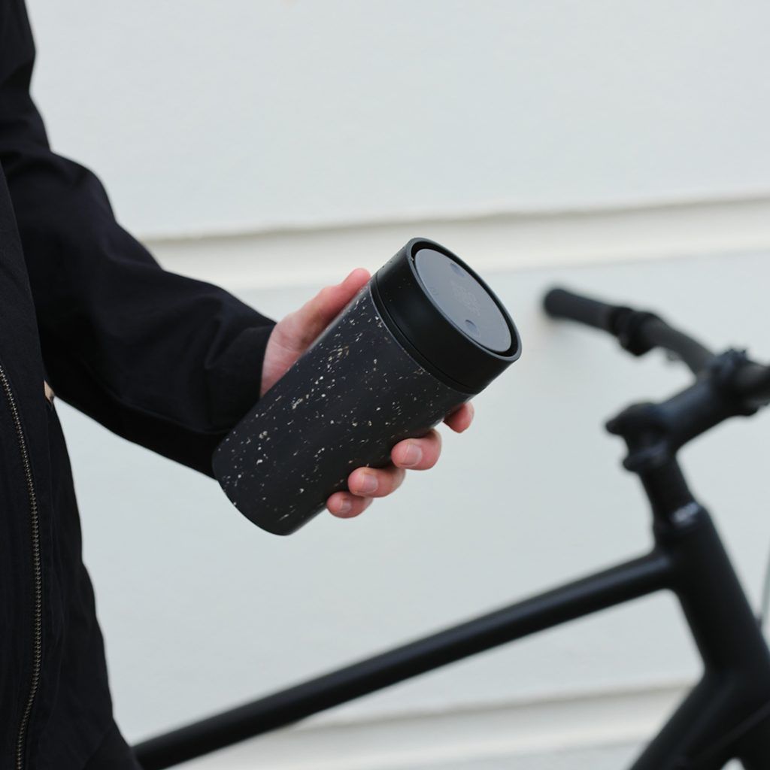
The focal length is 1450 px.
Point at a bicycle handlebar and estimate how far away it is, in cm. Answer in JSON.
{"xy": [629, 327], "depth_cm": 110.2}
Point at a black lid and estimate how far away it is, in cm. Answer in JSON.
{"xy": [446, 315], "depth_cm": 73.8}
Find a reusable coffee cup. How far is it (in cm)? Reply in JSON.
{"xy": [368, 386], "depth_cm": 77.0}
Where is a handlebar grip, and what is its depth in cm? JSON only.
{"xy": [580, 309], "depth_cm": 125.7}
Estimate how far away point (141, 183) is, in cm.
132.2
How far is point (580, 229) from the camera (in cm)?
140.0
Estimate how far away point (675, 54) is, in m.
1.357
